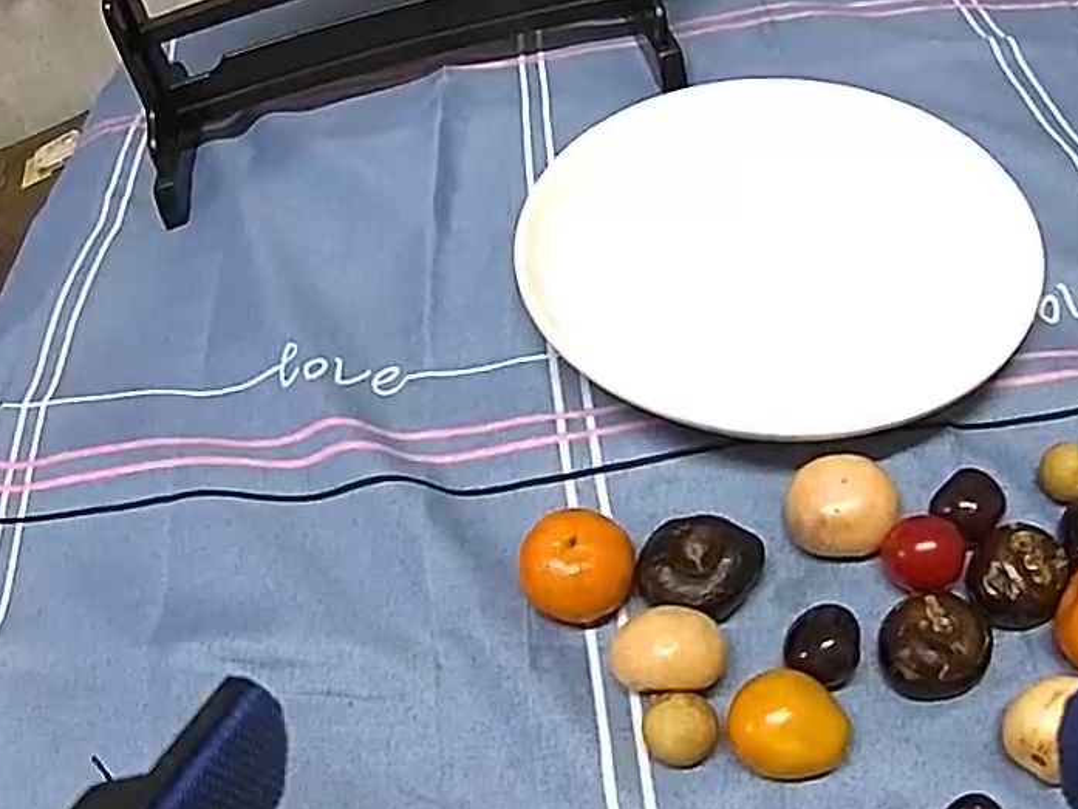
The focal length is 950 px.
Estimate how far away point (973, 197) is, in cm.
47.9
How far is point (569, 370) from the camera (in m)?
0.453
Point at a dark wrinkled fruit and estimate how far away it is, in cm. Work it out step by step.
Position in the image: (698, 563)
Opposite edges: (641, 549), (757, 578)
Apparent size = √((757 - 641)² + (578 - 549)²) = 120 px
True size ≈ 4.6 cm
Distance = focal length · true size / apparent size = 950 · 4.6 / 120 = 36.4 cm
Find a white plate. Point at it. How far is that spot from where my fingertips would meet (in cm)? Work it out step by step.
Where the fingertips would meet: pixel (665, 657), depth ≈ 13.1 cm
White plate: pixel (749, 256), depth ≈ 48.3 cm
Forward = object depth - fingertip depth = 48.3 - 13.1 = 35.2 cm
Right of the fingertips ≈ 4.2 cm
Down from the fingertips ≈ -11.4 cm
Distance = √(forward² + right² + down²) = √(35.2² + 4.2² + (-11.4)²) = 37.2 cm
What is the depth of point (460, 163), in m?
0.556
